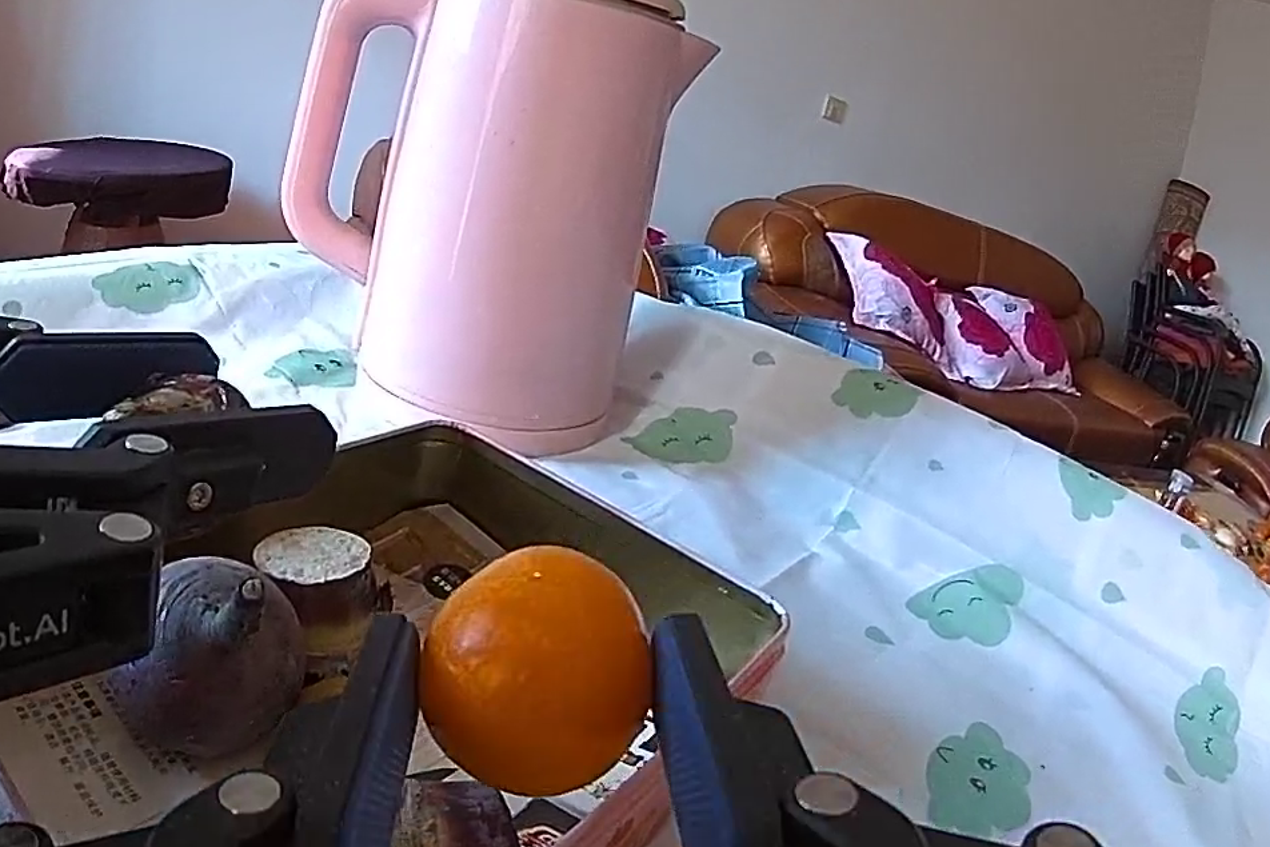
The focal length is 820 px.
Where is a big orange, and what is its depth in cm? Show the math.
Position in the image: (536, 659)
Opposite edges: (467, 772), (609, 569)
Span in pixels = sqrt((609 - 467)**2 + (772 - 569)**2) = 248 px
Actual span ~ 3.6 cm
Distance from the camera = focal length * actual span / span in pixels = 820 * 3.6 / 248 = 11.9 cm
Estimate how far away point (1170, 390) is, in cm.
292.6
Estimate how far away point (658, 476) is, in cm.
39.6
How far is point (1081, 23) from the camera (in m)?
2.771
